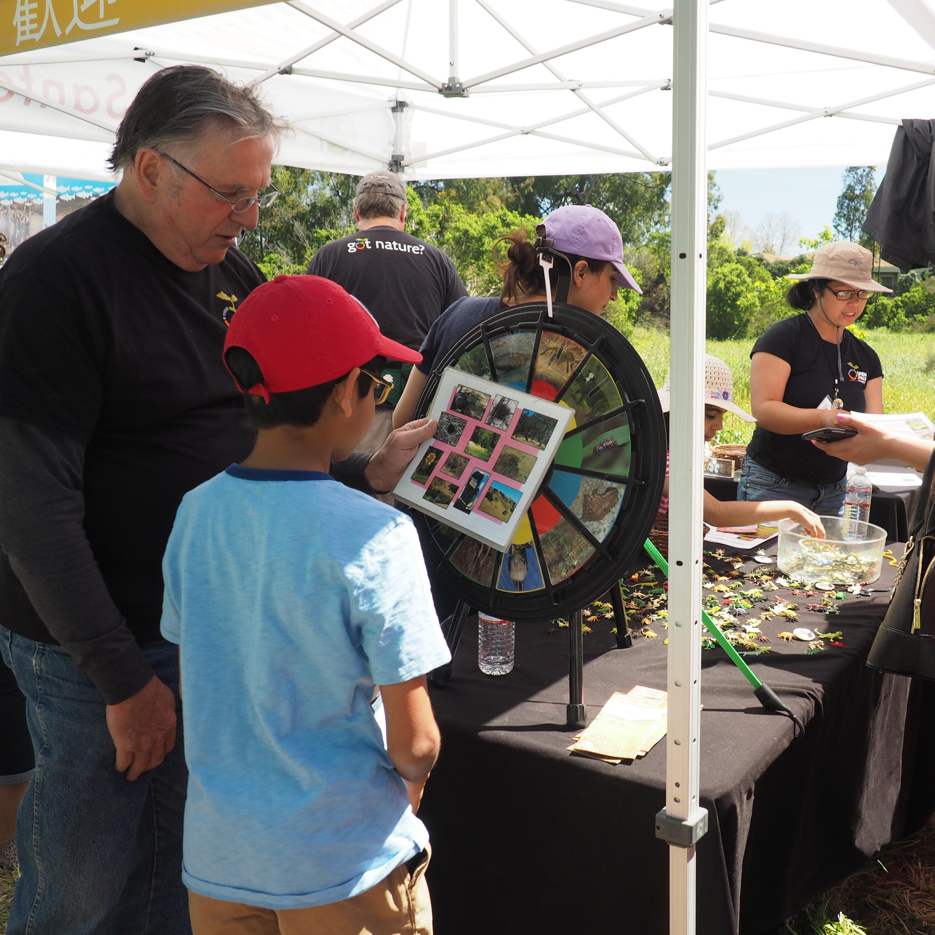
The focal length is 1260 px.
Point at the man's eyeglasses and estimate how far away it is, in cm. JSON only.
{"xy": [235, 202], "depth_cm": 184.8}
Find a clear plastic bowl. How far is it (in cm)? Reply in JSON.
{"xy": [832, 552], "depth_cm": 270.5}
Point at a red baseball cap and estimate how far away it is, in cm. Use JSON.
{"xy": [307, 334], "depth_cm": 162.6}
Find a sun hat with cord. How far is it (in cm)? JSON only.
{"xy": [843, 266], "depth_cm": 337.1}
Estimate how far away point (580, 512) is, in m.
2.00
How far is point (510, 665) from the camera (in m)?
2.22
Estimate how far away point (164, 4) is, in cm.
196.2
